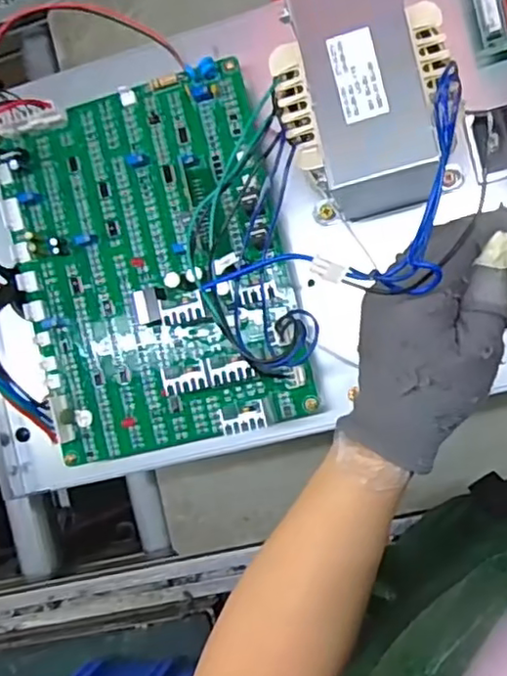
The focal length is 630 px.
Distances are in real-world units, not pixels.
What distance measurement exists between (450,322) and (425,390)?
3.5cm

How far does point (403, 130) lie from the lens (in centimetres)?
28.8

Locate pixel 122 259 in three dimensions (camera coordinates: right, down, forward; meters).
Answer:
(-0.078, -0.047, 0.387)

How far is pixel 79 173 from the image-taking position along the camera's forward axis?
15.43 inches

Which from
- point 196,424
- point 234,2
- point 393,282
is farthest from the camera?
point 234,2

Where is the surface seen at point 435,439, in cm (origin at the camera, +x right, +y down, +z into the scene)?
(9.2, 5.2, 31.1)

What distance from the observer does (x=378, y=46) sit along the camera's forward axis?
287mm

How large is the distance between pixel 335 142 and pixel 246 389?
0.148m

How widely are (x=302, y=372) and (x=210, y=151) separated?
5.53 inches

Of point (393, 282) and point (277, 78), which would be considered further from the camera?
point (277, 78)

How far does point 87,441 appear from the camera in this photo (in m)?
0.389

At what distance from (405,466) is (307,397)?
7.3 centimetres

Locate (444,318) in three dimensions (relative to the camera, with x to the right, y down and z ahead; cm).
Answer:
(9.2, -0.9, 29.3)

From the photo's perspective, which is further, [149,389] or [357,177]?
[149,389]

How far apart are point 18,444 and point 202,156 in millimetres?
219

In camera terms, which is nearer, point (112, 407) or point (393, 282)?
point (393, 282)

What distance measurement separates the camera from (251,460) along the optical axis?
641 mm

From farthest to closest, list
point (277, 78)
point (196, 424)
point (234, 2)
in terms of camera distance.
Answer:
point (234, 2) > point (196, 424) > point (277, 78)

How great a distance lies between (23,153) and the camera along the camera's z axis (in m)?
0.396

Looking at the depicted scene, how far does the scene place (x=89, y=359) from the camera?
0.390 m

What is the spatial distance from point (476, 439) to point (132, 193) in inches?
15.62

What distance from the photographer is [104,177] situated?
0.388m

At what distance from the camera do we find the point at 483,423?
0.586 m
